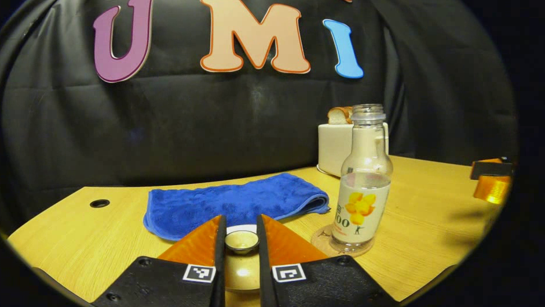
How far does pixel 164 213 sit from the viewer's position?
0.815ft

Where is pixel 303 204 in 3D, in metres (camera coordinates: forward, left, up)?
(0.294, -0.054, -0.095)

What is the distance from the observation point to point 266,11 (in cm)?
42.1

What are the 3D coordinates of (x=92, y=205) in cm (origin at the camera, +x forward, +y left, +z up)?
(25.5, 39.3, -15.2)

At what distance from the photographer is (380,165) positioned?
16.5cm

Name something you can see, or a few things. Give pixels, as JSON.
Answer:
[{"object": "lid", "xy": [241, 241]}]

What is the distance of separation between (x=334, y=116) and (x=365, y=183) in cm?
36.7

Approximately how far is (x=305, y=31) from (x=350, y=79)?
0.25 meters

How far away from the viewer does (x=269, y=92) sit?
488mm

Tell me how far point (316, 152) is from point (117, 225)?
58.4 cm

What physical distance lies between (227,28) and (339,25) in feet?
1.56

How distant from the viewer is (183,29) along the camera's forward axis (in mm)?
346

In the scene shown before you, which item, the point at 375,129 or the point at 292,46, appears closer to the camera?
the point at 375,129

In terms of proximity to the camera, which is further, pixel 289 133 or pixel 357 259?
pixel 289 133

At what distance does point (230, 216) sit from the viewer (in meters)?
0.26

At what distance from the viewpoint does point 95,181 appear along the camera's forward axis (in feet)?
1.17

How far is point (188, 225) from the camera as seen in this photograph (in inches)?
9.28
